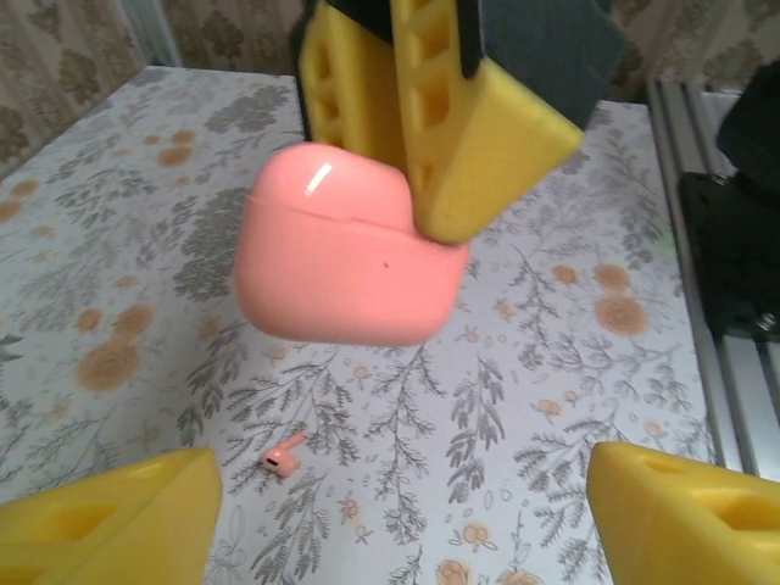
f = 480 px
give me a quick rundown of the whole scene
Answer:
A yellow-fingered gripper is holding a glossy pink case above a table with a floral-patterned surface, and a single pink earbud lies on the table below. Two more yellow fingers poke in at the bottom corners. There's patterned wallpaper behind, and metal rails with a black part on the right.
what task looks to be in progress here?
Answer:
Handling a small earbud case with a gripper
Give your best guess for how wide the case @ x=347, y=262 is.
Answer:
About 0.054 m.
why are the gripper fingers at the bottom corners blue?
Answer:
They're actually yellow, not blue.
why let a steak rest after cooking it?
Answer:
Resting helps the meat hold on to its juices, so less runs out when you slice it.
